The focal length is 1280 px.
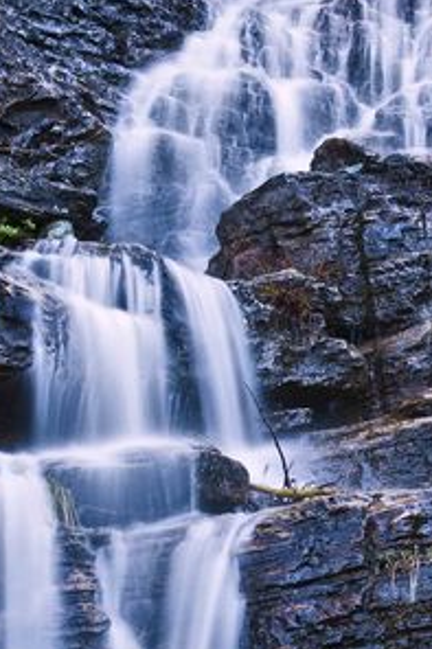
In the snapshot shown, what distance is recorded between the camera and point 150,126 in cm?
1514

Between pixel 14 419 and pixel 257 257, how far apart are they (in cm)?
329

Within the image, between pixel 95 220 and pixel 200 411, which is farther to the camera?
pixel 95 220

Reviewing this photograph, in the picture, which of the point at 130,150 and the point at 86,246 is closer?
the point at 86,246

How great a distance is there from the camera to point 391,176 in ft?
41.0

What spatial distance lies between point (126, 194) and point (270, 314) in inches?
148

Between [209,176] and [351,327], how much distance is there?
3.68 m

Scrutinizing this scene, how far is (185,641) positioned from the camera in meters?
7.21

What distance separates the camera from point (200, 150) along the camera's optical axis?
1471cm

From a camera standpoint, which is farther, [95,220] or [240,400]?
[95,220]

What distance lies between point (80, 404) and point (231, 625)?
10.4 feet

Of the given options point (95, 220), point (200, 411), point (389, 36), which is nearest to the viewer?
point (200, 411)

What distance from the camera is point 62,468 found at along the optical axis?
8.18 meters

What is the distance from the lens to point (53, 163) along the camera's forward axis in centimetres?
1416

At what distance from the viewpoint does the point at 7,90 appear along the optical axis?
49.2 feet

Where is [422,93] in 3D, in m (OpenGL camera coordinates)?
(2.47, 2.77, -15.43)

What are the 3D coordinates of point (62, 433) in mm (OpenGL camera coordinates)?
(-1163, -825, -9752)

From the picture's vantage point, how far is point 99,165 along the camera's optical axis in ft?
47.0

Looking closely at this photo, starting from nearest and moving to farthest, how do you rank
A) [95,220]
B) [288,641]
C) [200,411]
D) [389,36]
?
[288,641] → [200,411] → [95,220] → [389,36]

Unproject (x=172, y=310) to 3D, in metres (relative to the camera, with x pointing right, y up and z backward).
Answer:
(-0.36, 0.12, -10.71)

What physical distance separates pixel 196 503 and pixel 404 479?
168 cm

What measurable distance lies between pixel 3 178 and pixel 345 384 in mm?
4281

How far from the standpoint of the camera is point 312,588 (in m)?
7.04
